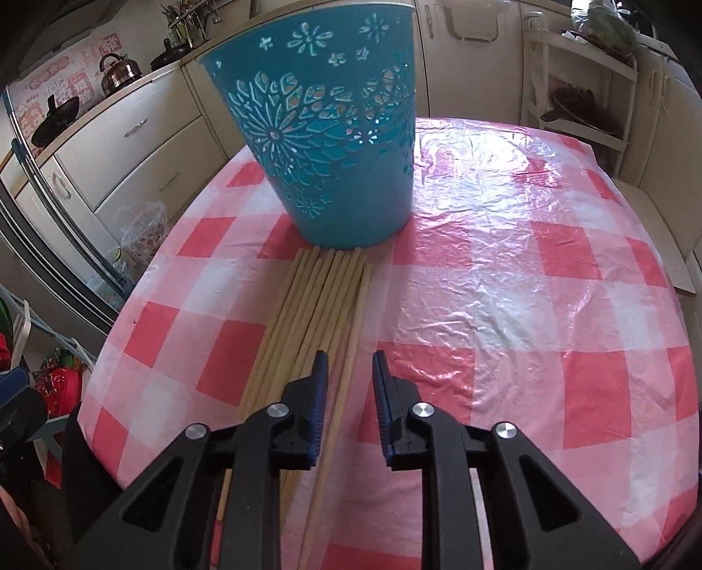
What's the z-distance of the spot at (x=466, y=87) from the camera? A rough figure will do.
84 centimeters.

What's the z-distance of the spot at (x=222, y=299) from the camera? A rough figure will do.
20 centimeters.

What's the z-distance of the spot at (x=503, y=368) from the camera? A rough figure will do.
13 centimeters.

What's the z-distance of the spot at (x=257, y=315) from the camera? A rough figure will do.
18 centimeters.

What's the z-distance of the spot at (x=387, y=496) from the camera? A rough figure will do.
11 centimeters.

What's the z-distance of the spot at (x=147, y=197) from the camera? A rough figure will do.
87 centimeters.

